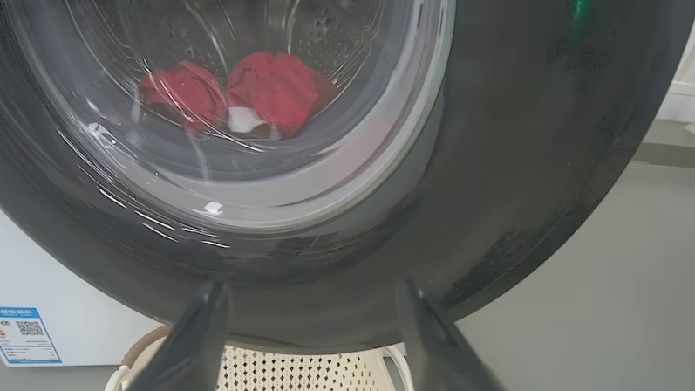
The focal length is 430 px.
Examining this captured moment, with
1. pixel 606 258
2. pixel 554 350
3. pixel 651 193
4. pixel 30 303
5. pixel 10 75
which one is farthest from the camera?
pixel 651 193

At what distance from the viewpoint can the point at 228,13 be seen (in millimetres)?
441

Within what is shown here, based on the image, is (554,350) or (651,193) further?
(651,193)

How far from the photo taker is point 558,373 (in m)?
0.687

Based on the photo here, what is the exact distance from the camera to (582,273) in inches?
37.07

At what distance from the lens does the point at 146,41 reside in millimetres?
429

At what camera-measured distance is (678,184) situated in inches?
56.94

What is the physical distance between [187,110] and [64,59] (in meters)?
0.124

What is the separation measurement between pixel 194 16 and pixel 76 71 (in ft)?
0.412

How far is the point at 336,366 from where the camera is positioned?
55.2 cm

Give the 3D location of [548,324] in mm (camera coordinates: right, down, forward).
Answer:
(368, 239, 784)

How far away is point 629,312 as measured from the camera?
2.795 ft

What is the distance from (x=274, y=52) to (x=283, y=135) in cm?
8.6

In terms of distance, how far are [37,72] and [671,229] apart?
4.614 feet

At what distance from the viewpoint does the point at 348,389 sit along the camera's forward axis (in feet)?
1.796

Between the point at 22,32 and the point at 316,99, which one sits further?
the point at 316,99

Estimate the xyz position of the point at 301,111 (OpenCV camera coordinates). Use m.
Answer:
(-0.052, -0.089, 0.477)

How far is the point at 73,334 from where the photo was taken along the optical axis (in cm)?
49.2

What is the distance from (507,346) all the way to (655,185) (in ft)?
3.337

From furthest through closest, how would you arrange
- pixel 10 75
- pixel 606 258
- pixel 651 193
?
pixel 651 193 > pixel 606 258 > pixel 10 75

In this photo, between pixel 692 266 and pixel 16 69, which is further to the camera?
pixel 692 266

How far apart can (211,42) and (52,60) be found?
151 mm

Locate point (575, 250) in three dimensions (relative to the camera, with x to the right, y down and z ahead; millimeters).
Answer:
(524, 131, 1008)
